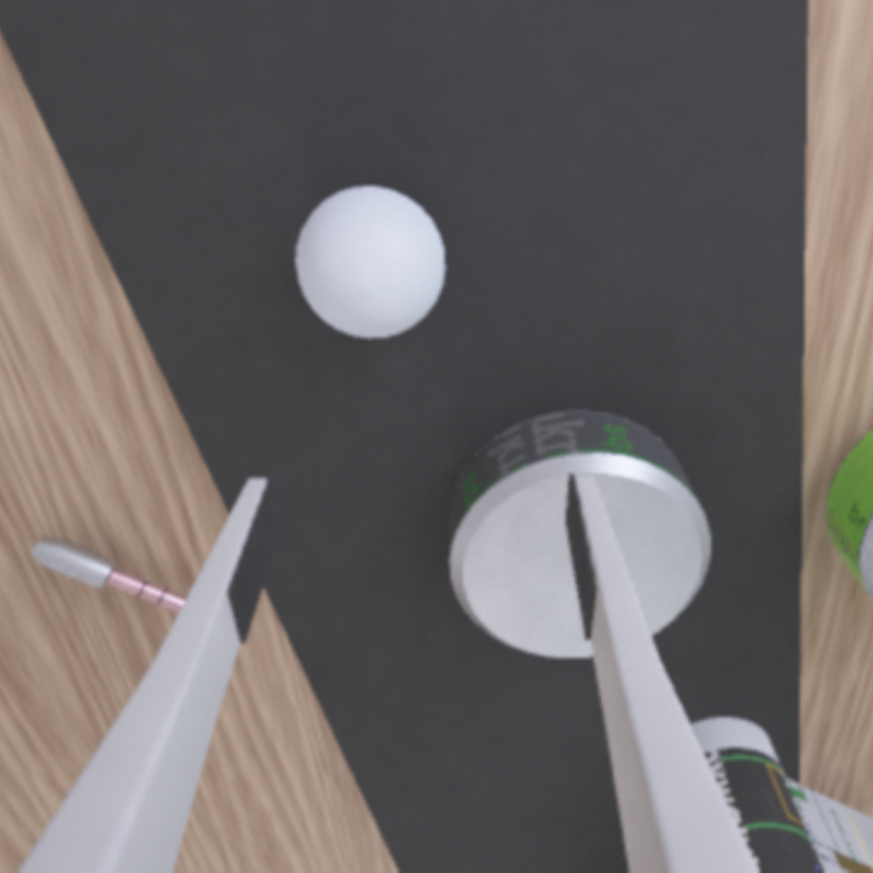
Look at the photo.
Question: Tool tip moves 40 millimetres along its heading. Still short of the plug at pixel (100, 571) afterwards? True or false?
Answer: True

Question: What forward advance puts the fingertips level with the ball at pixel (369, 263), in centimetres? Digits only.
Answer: 4.9

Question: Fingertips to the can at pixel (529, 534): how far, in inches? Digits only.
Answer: 3.0

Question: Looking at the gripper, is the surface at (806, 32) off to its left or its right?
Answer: right

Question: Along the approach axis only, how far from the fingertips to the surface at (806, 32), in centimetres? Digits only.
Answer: 9.2

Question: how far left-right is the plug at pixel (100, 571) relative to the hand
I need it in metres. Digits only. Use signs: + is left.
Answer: 0.124

